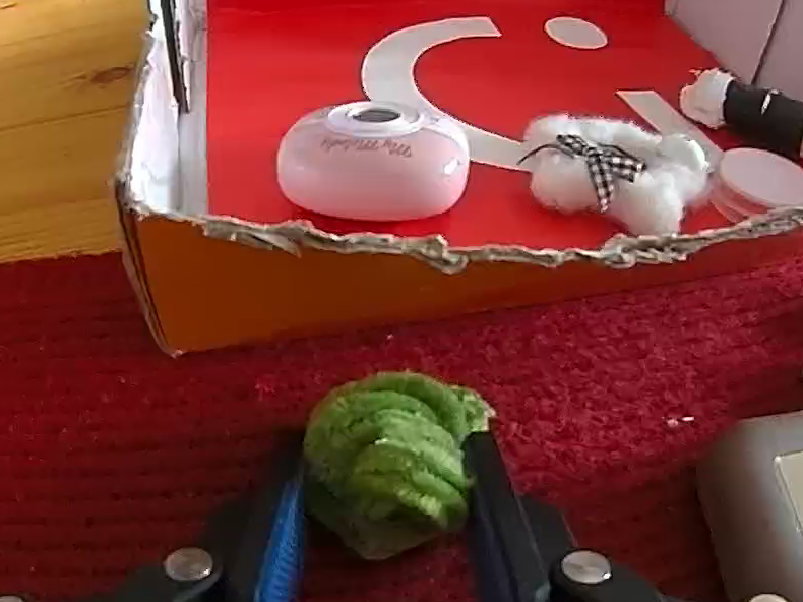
1. What's the grasp width for the green scrunchie? Tell me briefly.
Probably around 3.1 cm.
2. camera to the green scrunchie distance pls
Tell me briefly.
Roughly 10.1 cm from the viewpoint.
